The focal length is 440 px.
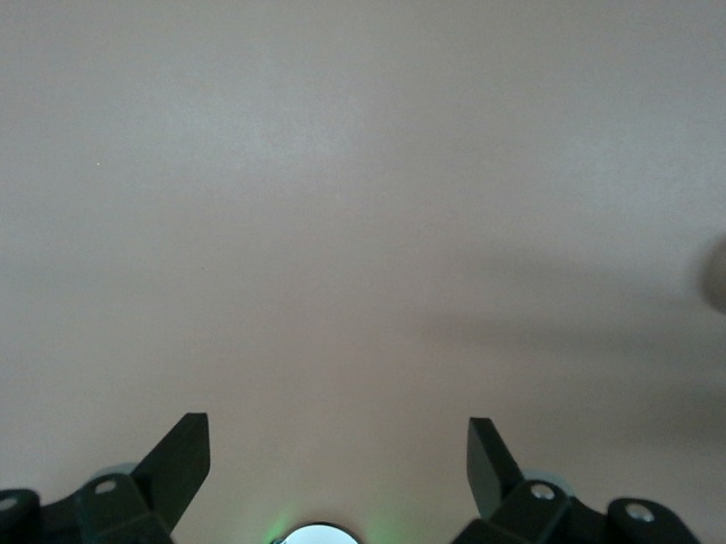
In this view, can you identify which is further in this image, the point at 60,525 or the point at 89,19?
the point at 89,19

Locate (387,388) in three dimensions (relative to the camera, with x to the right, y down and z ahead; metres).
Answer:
(0.031, 0.165, 0.651)

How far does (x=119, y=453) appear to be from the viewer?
27.57 inches

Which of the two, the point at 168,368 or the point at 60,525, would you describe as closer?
the point at 60,525

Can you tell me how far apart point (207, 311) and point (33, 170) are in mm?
317

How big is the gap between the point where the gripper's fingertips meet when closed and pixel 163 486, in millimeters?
64

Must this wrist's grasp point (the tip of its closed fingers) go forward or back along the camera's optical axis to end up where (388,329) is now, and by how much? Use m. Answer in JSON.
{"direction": "forward", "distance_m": 0.470}

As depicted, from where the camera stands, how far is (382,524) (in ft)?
2.271

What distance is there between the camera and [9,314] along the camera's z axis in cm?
66.7

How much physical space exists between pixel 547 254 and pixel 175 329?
548mm

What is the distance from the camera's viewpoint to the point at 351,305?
632mm

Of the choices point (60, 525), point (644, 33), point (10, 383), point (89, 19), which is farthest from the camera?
point (10, 383)

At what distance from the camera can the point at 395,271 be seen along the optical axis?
619 millimetres

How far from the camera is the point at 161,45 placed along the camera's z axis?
58.3 centimetres

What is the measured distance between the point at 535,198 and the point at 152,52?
55.2cm

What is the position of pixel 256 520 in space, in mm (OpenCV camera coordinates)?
(-178, 395, 707)

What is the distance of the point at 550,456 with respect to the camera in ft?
2.142

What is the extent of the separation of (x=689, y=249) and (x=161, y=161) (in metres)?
0.734

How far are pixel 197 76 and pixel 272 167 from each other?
155 millimetres

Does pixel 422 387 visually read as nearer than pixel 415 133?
No

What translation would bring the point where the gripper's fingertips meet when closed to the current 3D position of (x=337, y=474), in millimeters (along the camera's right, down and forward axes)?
(-35, 245, 518)

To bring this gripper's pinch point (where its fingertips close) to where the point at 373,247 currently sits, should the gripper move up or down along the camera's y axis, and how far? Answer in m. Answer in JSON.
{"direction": "up", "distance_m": 0.103}

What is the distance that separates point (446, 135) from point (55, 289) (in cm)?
61.5

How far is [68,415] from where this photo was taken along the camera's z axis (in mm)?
693

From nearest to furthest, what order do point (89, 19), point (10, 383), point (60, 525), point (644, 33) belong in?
point (60, 525) → point (644, 33) → point (89, 19) → point (10, 383)

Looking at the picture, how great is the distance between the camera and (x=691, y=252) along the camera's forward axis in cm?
58.9

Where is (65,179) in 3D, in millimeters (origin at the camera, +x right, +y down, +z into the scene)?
(-432, -140, 625)
